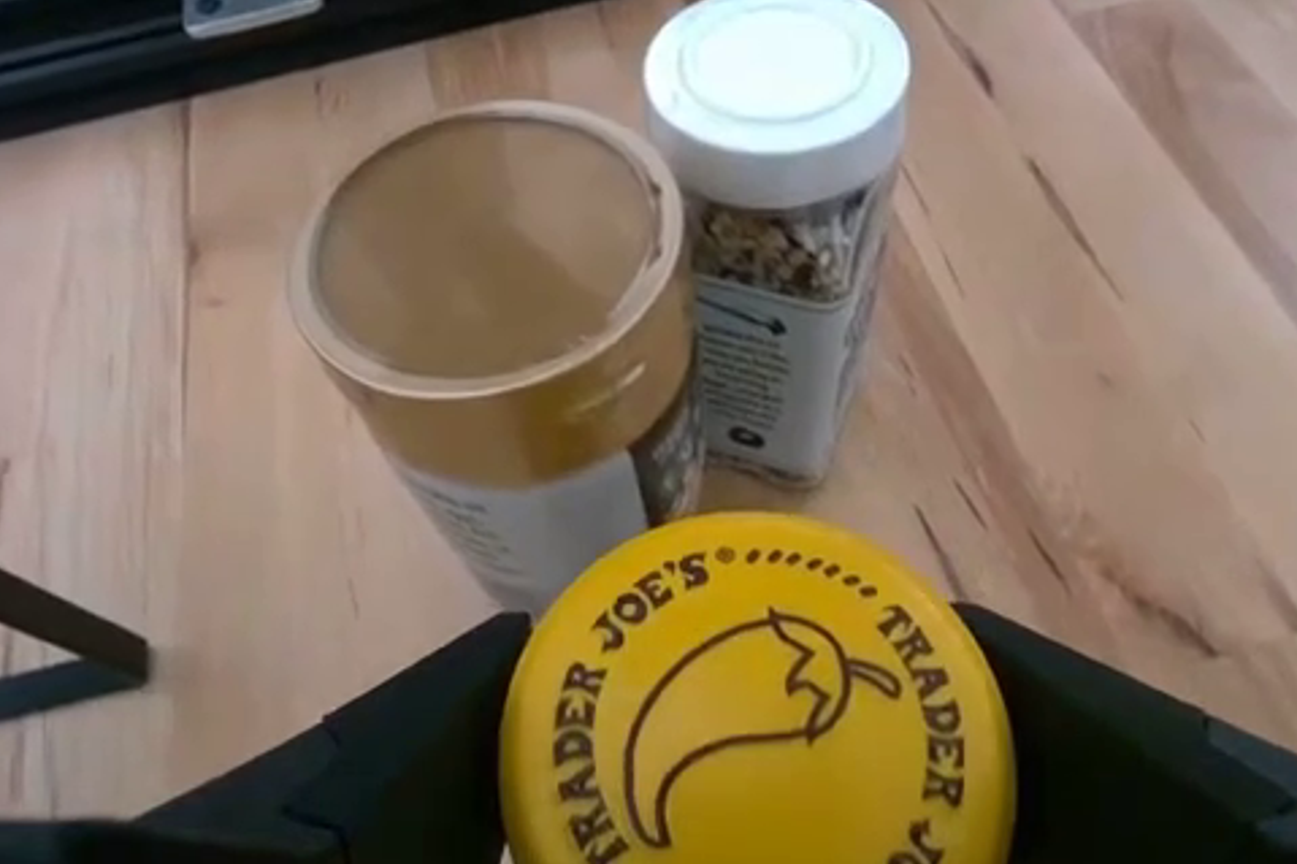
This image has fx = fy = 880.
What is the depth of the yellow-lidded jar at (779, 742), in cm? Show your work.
True size ≈ 4.6 cm
Endpoints: (502, 742), (1011, 742)
Size in the image = 1011 - 502 = 509 px
Depth = focal length · true size / size in the image = 880 · 4.6 / 509 = 8.0 cm
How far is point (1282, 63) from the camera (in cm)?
28.7
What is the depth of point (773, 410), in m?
0.189
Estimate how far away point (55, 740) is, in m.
0.213
